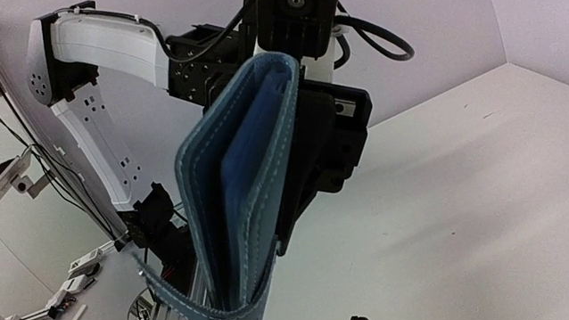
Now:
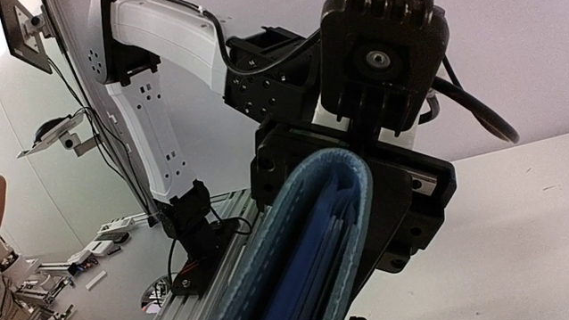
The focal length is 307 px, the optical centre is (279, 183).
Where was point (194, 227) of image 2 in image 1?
[163, 231]
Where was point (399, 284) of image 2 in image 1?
[371, 230]
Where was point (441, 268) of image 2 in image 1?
[406, 206]
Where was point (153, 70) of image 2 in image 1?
[94, 83]
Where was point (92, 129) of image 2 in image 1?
[42, 167]
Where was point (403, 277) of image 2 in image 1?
[373, 223]
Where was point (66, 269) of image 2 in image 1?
[46, 314]
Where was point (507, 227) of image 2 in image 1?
[458, 156]
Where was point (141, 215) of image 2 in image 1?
[107, 243]
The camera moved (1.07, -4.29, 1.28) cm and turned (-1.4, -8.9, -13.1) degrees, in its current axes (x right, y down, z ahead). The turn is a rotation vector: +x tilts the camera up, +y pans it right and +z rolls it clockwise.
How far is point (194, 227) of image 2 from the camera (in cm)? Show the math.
Same point in image 1: (163, 231)
Lens distortion: too large to triangulate
Depth by eye ≈ 49.6 cm
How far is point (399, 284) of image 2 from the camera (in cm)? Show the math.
Same point in image 1: (371, 230)
Lens distortion: too large to triangulate
Depth by eye ≈ 35.0 cm
